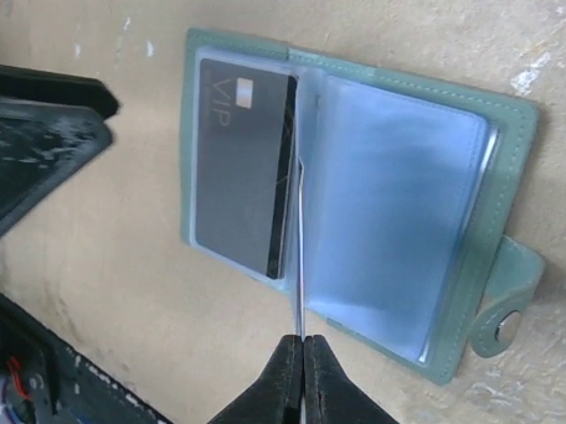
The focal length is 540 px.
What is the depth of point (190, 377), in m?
0.331
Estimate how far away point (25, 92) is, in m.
0.188
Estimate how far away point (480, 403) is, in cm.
20.1
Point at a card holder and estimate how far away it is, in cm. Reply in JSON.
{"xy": [410, 143], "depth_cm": 17.9}
